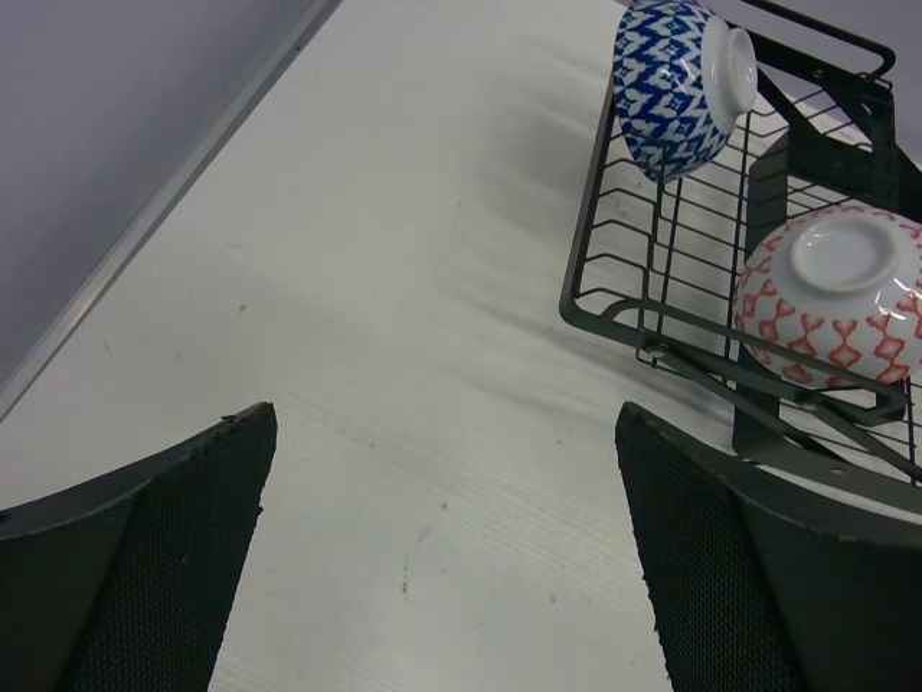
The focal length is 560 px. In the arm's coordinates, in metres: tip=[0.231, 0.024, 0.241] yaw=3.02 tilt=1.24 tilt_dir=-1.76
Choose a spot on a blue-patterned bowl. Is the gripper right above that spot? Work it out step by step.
Blue-patterned bowl: pixel (686, 71)
Where the gripper would land: (381, 526)
Offset right in the image ≈ 0.147 m
Offset up in the image ≈ 0.233 m
Image right, in the arm's axes = (cos(yaw), sin(yaw)) = (cos(3.02), sin(3.02)) = (-0.993, 0.121)
Image up, in the arm's axes = (-sin(yaw), cos(yaw)) = (-0.121, -0.993)
Move = offset right * image right + offset up * image up = 0.147 * (-0.993, 0.121) + 0.233 * (-0.121, -0.993) = (-0.174, -0.214) m
New position = tip + move = (0.231, 0.024) + (-0.174, -0.214) = (0.057, -0.190) m
Distance to move = sqrt((-0.174)^2 + (-0.214)^2) = 0.276 m
Lined up (within 0.02 m)? 0.276 >= 0.02, so no
